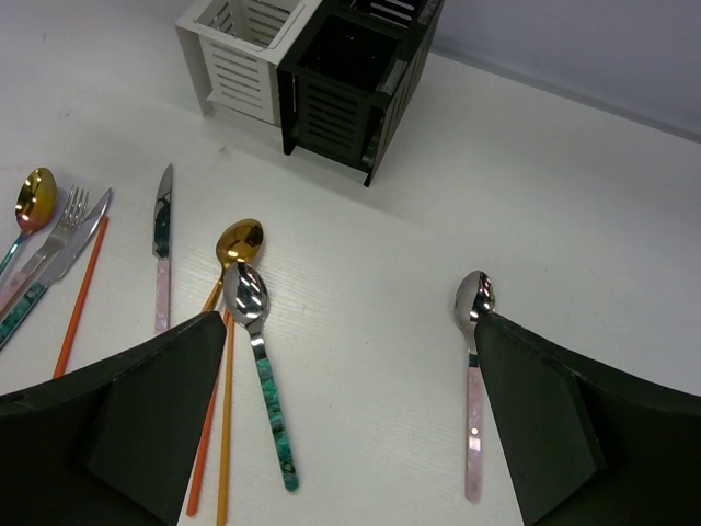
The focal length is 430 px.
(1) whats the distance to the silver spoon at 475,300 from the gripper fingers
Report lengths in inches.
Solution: 11.9in.
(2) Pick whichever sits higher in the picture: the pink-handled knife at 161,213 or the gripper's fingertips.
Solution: The pink-handled knife at 161,213.
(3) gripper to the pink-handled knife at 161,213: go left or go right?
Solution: Left.
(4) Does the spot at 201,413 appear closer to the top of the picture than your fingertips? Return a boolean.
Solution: False.
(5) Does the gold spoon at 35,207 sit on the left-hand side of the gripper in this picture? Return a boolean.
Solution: True
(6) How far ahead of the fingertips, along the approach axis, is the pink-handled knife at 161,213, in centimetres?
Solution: 25.6cm.
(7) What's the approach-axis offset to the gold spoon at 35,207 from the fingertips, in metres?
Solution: 0.238m.
